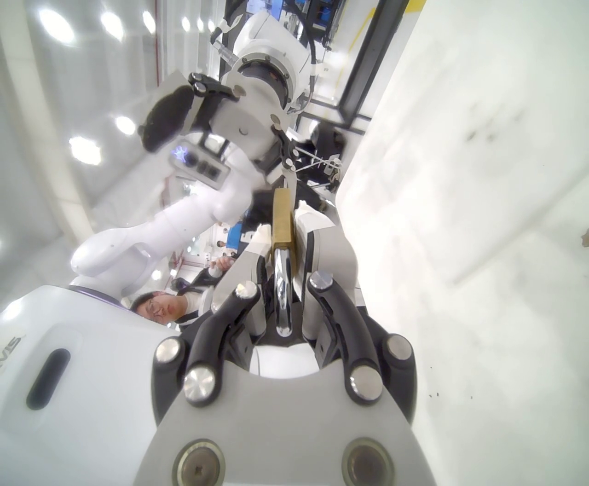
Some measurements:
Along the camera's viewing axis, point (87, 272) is 14.9 inches out.
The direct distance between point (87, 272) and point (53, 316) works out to 4.9 inches.
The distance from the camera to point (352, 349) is 2.6 inches.
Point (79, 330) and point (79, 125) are 186.6 inches apart.
